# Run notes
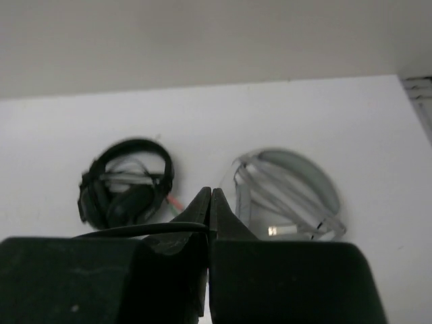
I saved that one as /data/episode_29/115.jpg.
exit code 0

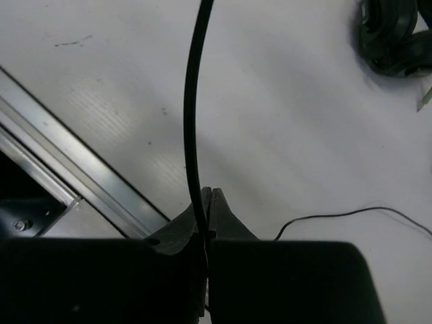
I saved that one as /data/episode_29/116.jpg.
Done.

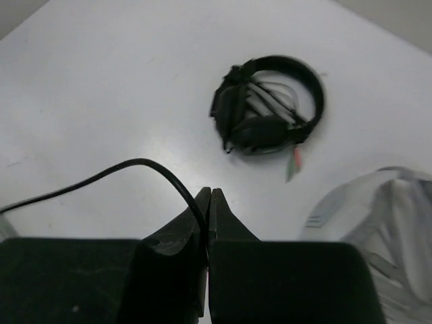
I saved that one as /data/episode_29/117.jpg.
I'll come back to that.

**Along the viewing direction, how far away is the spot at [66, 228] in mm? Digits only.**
435

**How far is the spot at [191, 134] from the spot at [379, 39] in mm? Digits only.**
391

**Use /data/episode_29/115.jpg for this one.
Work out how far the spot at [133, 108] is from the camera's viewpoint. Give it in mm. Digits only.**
611

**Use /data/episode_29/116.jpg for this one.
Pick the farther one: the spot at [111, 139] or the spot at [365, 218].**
spot at [365, 218]

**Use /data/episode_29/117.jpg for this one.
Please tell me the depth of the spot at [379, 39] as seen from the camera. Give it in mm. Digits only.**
486

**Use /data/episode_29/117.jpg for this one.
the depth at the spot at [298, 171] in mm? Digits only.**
430

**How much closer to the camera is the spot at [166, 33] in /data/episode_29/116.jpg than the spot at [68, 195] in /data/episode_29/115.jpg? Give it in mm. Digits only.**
185

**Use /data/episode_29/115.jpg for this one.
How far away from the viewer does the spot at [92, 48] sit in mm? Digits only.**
543

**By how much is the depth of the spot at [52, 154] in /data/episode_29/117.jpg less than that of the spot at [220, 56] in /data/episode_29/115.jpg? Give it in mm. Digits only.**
76

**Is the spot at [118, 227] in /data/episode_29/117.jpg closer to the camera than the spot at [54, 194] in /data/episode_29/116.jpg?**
no

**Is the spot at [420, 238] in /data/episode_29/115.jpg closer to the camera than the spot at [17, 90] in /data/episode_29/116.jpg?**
no

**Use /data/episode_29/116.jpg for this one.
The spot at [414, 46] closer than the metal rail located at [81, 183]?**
no

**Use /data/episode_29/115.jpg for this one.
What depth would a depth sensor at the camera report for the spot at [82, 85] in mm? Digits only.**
630

